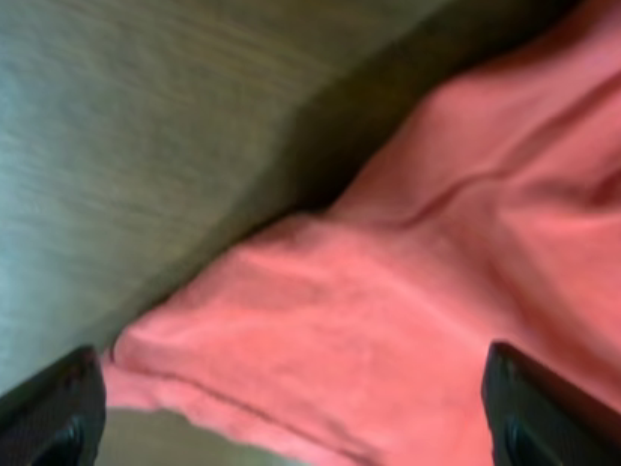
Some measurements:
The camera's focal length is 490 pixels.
* **wrist-cam vertical offset from the gripper axis to the red fabric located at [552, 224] (m):** 0.011 up
* **lateral correction for the red fabric:** right
* **the red fabric along-axis offset from the jaw tips (m):** 0.037
